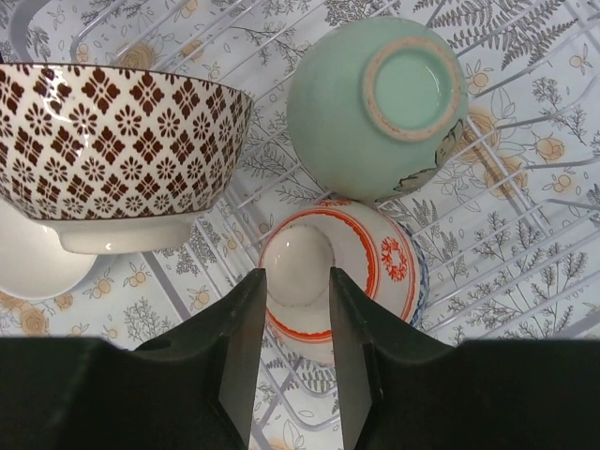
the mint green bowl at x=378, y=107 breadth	10 cm
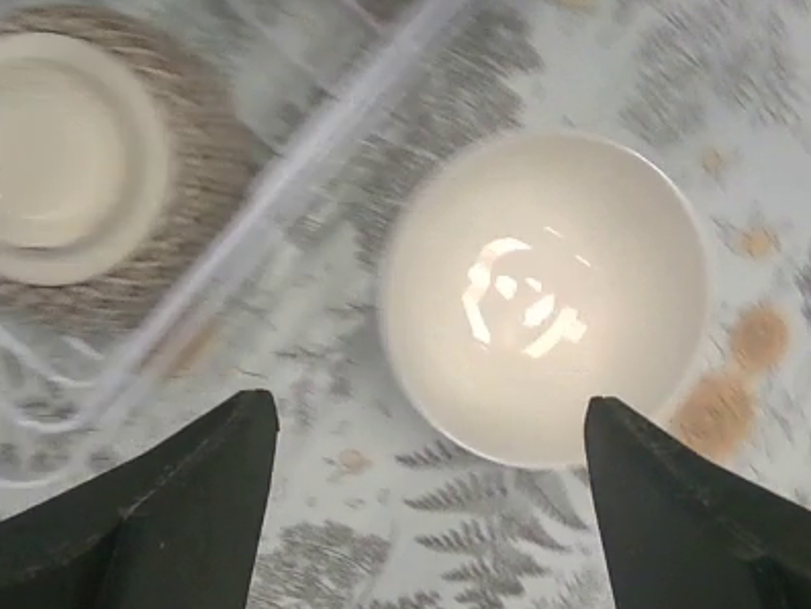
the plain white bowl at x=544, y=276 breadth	12 cm
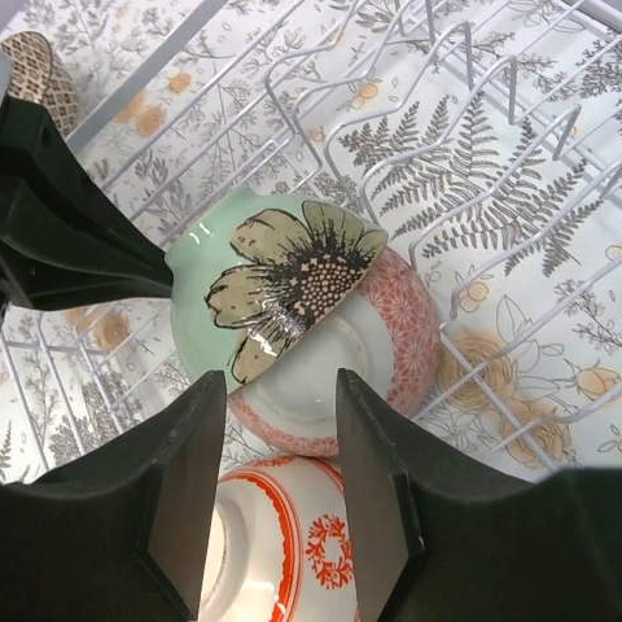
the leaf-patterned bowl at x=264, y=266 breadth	9 cm
